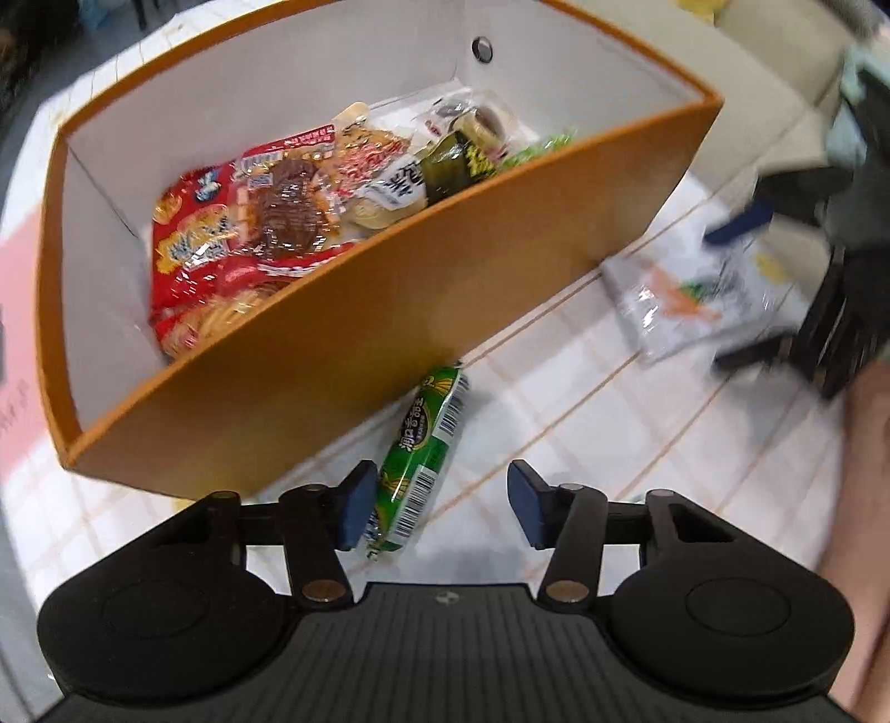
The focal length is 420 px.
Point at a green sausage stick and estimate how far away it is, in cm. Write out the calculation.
Position in the image: (424, 462)
Opposite edges: (389, 451), (439, 472)
Apparent size = √((439 - 389)² + (472 - 451)²) = 54 px
True size ≈ 2.2 cm
Depth = focal length · true size / apparent size = 420 · 2.2 / 54 = 17.1 cm
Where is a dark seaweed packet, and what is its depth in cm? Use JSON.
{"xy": [451, 166], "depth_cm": 18.0}
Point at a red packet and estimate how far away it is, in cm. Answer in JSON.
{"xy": [201, 244], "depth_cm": 19.0}
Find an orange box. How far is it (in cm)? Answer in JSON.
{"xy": [345, 355], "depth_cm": 12.1}
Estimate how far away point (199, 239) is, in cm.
19.1
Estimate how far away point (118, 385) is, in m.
0.11
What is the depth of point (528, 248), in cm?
14.4
